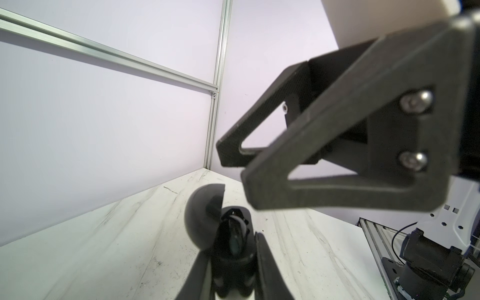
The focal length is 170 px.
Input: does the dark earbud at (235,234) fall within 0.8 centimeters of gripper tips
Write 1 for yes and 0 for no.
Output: 0
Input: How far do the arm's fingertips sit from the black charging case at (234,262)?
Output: approximately 25 millimeters
